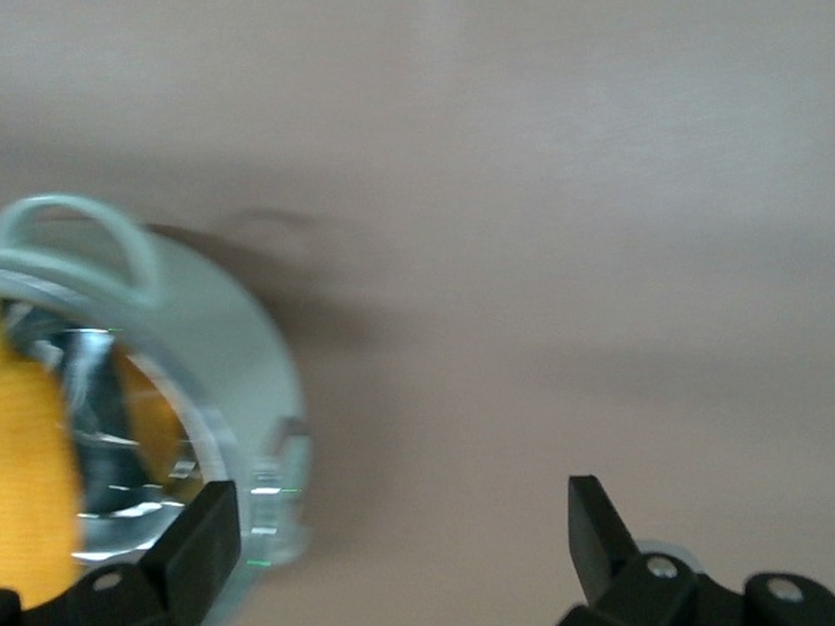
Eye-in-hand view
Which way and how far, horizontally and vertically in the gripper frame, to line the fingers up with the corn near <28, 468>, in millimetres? Move the gripper 175 mm left and 35 mm down.
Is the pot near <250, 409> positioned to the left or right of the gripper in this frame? left
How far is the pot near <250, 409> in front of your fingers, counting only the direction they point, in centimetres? About 11.6 cm.
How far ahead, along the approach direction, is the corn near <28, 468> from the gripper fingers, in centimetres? 8.5 cm or so.
